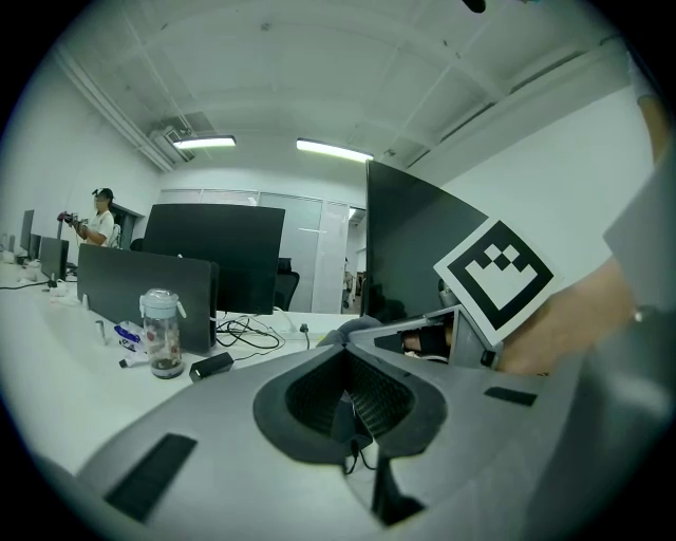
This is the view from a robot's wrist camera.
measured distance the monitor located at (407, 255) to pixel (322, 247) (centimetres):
255
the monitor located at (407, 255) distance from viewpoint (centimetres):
25
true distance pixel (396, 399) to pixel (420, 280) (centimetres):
22
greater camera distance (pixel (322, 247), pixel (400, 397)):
pixel (322, 247)
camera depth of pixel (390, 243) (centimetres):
24
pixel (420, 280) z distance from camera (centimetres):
25
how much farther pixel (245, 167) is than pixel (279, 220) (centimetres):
194
